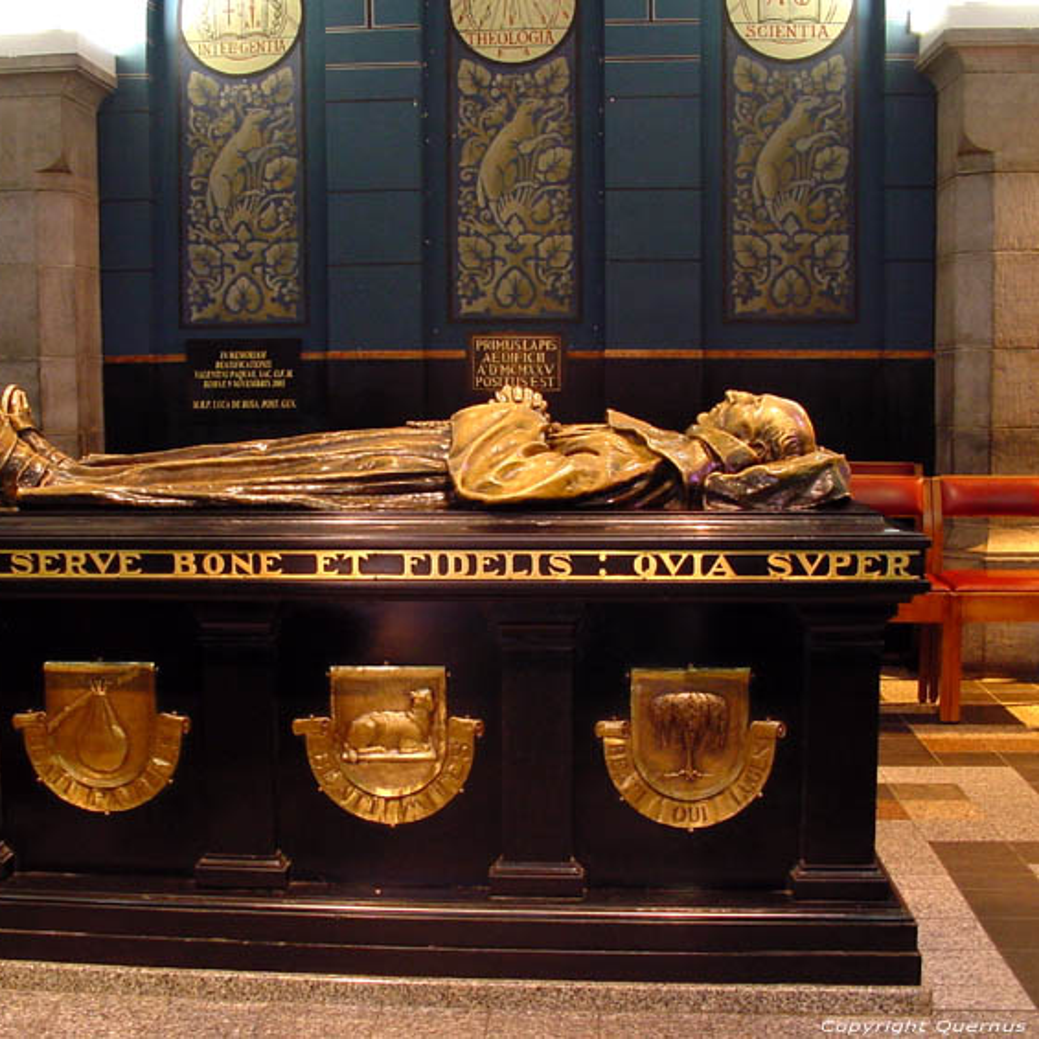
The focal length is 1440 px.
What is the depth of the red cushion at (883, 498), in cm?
558.2
